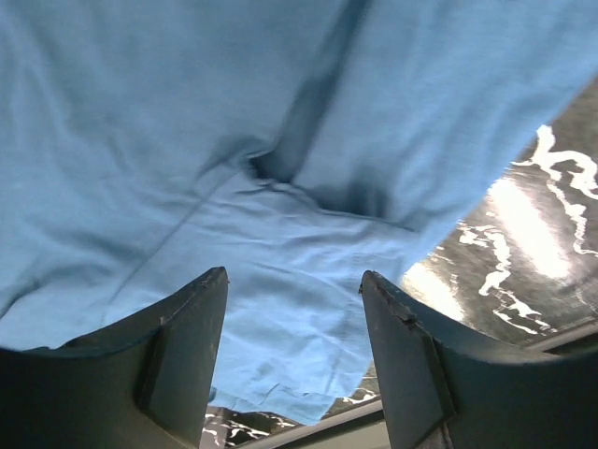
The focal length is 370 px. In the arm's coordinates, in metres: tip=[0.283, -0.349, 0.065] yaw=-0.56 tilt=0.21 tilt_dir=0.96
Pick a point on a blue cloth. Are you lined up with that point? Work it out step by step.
Blue cloth: at (140, 107)
Spot straight below the gripper: (295, 226)
Error right in the picture ≈ -0.067 m
Error up in the picture ≈ 0.051 m
Picture right, in the arm's axes = (cos(yaw), sin(yaw)) = (cos(-0.56), sin(-0.56)) = (0.847, -0.531)
Picture up, in the arm's axes = (-sin(yaw), cos(yaw)) = (0.531, 0.847)
Move = error right × picture right + error up × picture up = -0.067 × (0.847, -0.531) + 0.051 × (0.531, 0.847) = (-0.030, 0.079) m
Goal = tip + move = (0.283, -0.349) + (-0.030, 0.079) = (0.253, -0.270) m
Length of the move = √((-0.030)² + 0.079²) = 0.085 m
Lined up (within 0.02 m)? 0.085 ≥ 0.02, so no
